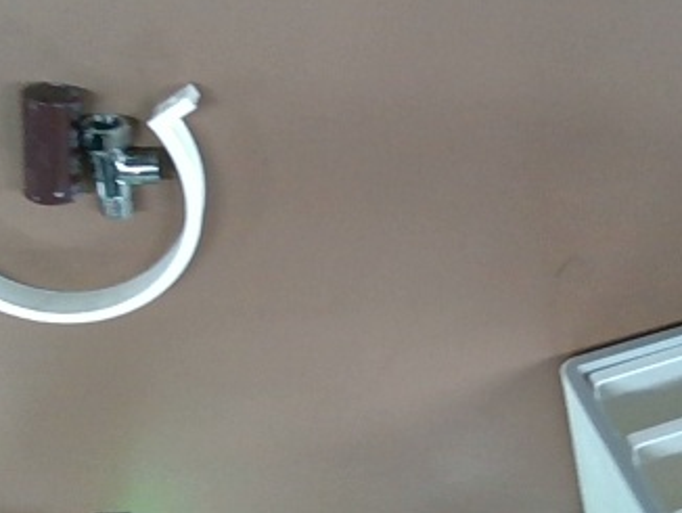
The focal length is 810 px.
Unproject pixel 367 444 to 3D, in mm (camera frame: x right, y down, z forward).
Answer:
(21, 142, 613)

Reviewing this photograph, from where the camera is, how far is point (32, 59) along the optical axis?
1.466ft

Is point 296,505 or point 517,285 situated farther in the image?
point 296,505

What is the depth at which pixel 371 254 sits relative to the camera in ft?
1.73

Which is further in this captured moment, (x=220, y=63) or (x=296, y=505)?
(x=296, y=505)

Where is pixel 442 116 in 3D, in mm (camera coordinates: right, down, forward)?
(61, -84, 483)

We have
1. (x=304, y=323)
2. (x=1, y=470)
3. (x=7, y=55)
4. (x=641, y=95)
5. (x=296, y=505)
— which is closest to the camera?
(x=7, y=55)

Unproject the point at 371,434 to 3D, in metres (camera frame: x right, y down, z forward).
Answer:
(0.024, 0.133, 0.608)

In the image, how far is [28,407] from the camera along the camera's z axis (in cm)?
56.4

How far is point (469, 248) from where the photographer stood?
1.745 ft

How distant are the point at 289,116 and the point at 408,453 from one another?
11.28 inches

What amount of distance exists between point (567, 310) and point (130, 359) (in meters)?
0.30

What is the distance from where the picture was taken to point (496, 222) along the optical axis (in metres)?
0.52

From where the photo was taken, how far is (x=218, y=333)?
21.57 inches

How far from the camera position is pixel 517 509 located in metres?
0.67

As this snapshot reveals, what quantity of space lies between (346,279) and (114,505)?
25.5 cm

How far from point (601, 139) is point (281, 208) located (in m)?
0.20

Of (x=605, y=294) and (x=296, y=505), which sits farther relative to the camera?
(x=296, y=505)

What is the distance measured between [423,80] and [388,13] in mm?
44

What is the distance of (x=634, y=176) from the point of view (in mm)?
516

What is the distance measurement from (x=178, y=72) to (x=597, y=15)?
0.789 feet

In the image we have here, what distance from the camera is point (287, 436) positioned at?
0.60m

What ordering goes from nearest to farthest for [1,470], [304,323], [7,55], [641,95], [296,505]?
[7,55] < [641,95] < [304,323] < [1,470] < [296,505]
